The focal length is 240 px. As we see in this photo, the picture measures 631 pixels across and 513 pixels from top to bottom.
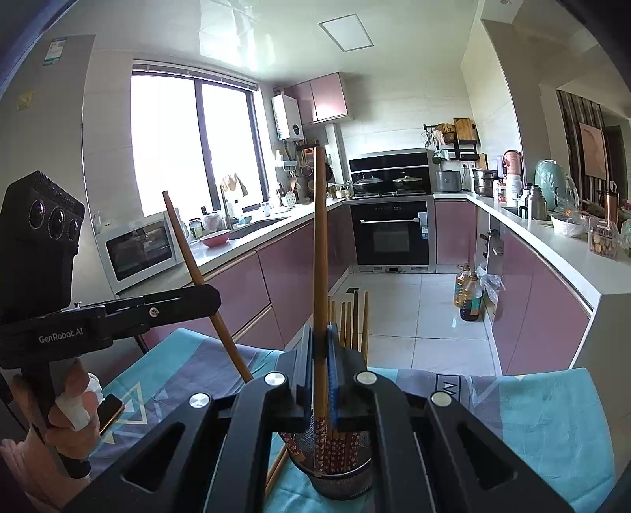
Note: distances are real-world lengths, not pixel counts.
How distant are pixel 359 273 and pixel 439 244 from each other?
92.2 centimetres

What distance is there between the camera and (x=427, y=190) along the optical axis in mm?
2204

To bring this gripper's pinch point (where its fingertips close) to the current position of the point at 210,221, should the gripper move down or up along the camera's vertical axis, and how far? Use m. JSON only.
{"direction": "up", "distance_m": 0.393}

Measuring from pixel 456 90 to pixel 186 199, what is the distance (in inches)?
117.82

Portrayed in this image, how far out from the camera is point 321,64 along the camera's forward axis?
5.964 feet

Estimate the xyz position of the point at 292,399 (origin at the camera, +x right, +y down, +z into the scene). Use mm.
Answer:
(-8, 43, 75)

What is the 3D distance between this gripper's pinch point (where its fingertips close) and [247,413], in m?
0.070

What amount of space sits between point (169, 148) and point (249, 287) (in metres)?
1.206

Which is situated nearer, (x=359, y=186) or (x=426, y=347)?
(x=426, y=347)

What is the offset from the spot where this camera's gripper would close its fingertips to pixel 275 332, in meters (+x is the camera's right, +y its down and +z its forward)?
(-0.242, 0.312, 1.265)

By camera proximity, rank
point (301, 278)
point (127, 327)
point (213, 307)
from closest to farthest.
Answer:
point (127, 327) < point (213, 307) < point (301, 278)

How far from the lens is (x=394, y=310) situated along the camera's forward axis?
1850 mm

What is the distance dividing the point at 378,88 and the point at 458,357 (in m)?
2.844

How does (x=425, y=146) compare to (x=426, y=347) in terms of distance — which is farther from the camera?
(x=425, y=146)

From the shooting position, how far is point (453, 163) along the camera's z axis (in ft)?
7.142

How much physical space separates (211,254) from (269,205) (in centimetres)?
133.8

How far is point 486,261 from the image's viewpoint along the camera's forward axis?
1493mm

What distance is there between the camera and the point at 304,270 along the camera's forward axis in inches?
68.46

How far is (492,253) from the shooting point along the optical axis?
132.5cm

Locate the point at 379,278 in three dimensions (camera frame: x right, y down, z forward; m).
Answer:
(0.647, 0.047, 2.439)

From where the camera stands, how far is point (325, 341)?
113 mm

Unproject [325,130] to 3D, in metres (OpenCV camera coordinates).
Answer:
(0.119, -1.746, 2.604)

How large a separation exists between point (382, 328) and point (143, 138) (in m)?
2.142

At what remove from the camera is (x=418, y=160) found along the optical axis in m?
2.264

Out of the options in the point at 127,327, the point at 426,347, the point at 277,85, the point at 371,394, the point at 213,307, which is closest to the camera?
the point at 371,394

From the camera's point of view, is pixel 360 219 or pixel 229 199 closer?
pixel 229 199

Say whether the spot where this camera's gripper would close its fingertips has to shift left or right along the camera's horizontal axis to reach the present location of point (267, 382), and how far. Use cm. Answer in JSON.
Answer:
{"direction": "left", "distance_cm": 1.8}
